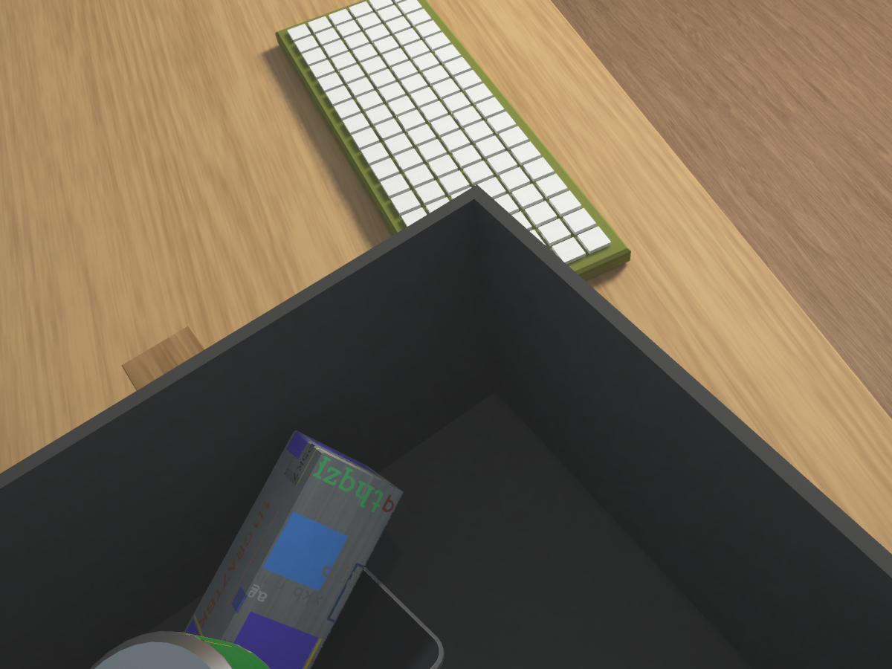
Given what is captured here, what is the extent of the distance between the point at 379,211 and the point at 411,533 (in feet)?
0.793

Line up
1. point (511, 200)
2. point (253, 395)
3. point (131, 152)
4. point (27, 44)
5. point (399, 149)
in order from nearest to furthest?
point (253, 395) < point (511, 200) < point (399, 149) < point (131, 152) < point (27, 44)

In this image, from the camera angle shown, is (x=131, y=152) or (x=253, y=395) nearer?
(x=253, y=395)

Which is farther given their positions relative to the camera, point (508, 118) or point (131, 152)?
point (131, 152)

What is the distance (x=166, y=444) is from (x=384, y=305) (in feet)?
0.371

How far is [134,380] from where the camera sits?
1.648 ft

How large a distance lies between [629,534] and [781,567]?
13.3 cm

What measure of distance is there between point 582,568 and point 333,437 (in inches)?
5.83

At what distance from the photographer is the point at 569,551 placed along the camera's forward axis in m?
0.460

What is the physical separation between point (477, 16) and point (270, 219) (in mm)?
271

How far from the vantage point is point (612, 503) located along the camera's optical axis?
1.498ft

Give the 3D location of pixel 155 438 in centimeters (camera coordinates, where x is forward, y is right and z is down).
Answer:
(36.1, -12.2, 4.4)

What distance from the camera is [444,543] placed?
0.470 m

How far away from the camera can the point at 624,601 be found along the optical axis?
1.451 ft

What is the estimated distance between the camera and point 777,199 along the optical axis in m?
1.691

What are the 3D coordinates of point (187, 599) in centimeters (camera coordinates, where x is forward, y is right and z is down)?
(46.2, -13.9, 14.2)

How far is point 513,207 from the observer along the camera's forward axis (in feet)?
1.930

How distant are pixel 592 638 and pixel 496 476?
0.335 feet

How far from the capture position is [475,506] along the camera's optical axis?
48.1cm

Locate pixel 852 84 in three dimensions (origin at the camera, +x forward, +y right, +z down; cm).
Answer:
(185.5, 87.7, -53.9)

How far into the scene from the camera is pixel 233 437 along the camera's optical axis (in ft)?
1.289

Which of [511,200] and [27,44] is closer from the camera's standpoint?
[511,200]

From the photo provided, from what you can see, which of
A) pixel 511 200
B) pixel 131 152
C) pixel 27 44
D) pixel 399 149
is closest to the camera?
pixel 511 200
